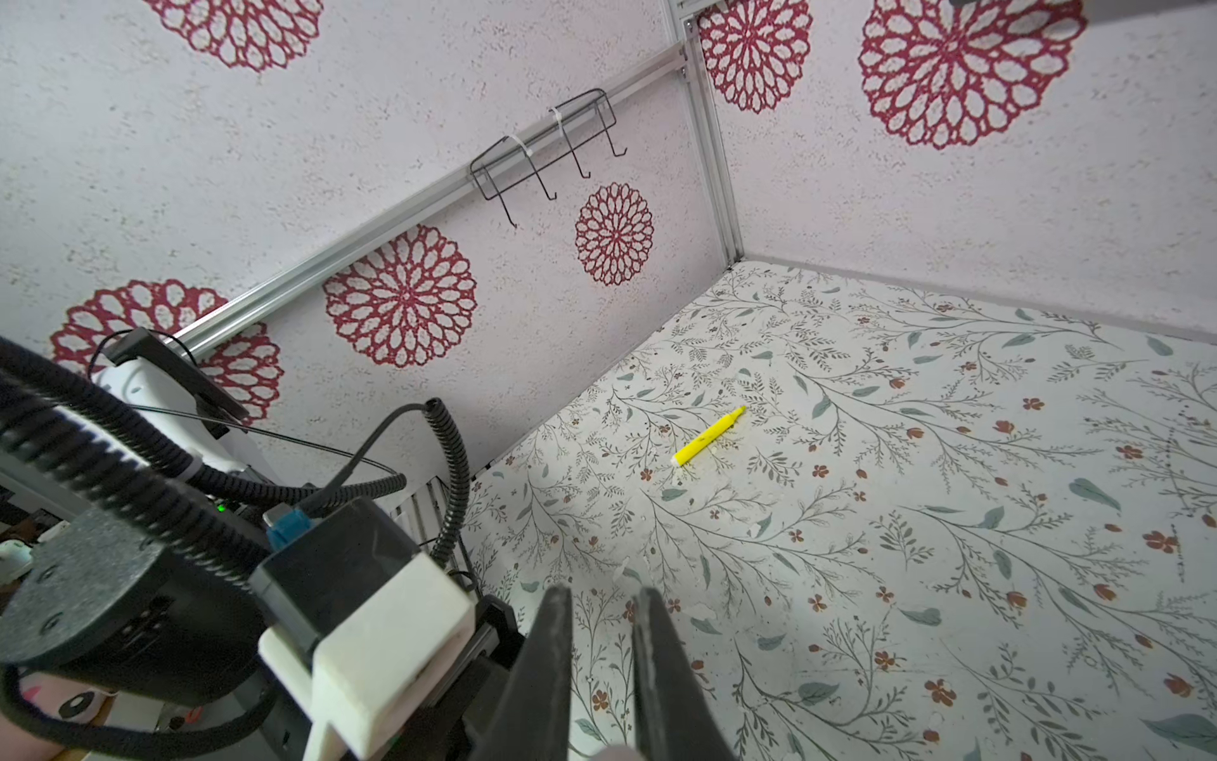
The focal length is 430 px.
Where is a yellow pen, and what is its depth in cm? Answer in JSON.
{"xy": [724, 423], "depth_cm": 56.2}
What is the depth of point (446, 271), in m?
0.651
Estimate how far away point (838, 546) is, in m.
0.407
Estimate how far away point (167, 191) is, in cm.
47.4
